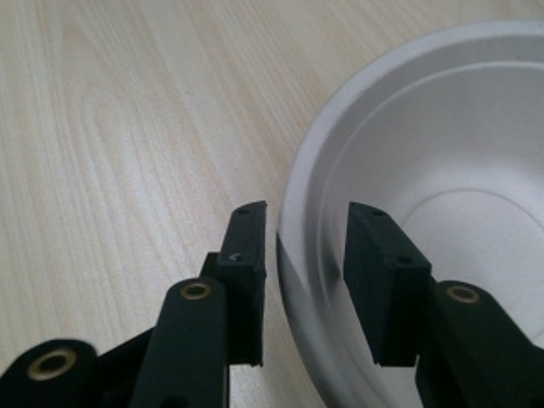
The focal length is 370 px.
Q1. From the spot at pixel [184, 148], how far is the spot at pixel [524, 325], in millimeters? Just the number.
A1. 141

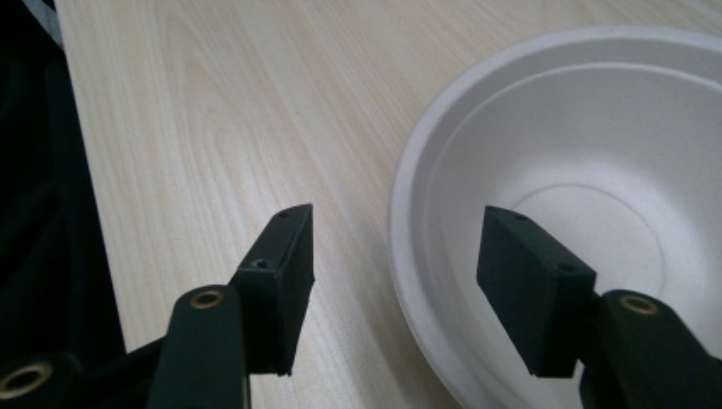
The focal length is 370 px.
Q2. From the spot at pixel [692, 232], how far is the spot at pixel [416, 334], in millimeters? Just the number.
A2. 112

